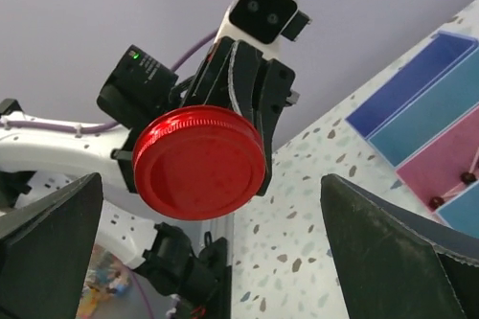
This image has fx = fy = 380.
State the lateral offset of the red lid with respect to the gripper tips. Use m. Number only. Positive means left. +0.005
